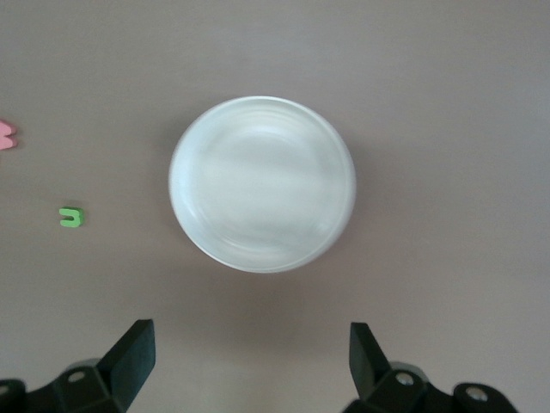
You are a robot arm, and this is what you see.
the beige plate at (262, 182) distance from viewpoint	38 cm
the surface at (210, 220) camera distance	39 cm
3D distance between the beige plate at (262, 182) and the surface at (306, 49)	15 cm
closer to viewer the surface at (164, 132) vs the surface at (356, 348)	the surface at (356, 348)
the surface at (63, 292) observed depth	43 cm
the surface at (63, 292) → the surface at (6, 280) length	7 cm
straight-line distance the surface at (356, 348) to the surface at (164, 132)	31 cm
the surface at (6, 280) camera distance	43 cm
